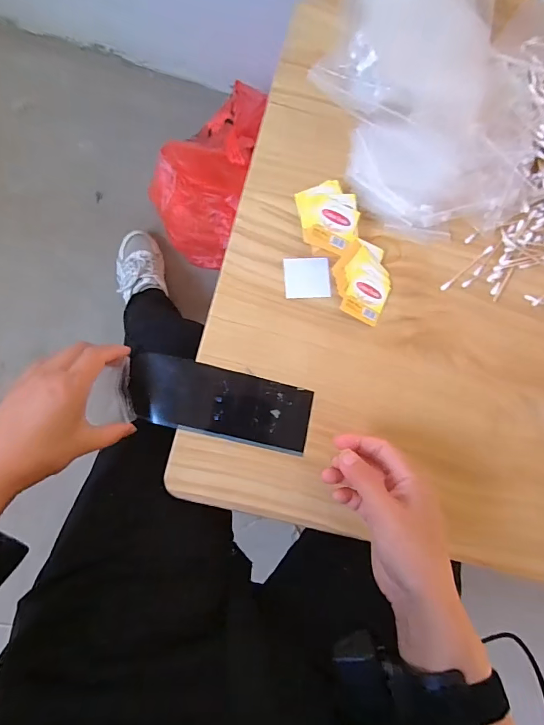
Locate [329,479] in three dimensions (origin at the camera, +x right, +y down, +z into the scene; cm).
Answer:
(4.6, 9.3, 32.9)

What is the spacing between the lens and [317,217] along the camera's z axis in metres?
0.378

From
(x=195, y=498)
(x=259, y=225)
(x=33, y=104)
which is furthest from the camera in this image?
(x=33, y=104)

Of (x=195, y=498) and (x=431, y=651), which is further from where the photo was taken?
(x=195, y=498)

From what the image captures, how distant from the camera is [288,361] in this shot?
0.382 meters

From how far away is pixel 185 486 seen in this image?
35.8 cm

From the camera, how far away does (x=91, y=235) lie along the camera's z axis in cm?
90.3

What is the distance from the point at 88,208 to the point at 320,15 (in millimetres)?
666

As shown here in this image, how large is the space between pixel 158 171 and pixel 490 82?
616 mm

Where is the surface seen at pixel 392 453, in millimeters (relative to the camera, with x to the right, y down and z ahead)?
(94, 71, 322)

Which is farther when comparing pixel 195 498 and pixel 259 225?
pixel 259 225

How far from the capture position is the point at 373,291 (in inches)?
15.51

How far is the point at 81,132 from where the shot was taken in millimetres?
886

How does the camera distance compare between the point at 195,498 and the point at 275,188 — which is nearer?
the point at 195,498

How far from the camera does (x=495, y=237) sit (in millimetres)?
415

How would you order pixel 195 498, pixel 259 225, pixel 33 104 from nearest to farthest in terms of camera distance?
pixel 195 498
pixel 259 225
pixel 33 104

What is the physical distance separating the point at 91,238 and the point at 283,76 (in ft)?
2.080

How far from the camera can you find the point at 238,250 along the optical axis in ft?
1.279

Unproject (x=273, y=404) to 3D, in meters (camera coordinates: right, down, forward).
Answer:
(0.002, 0.038, 0.376)

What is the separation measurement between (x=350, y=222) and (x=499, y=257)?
0.161 meters

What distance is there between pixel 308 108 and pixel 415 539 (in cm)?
40.5

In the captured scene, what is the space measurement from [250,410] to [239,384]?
26mm

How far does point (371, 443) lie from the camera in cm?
33.2
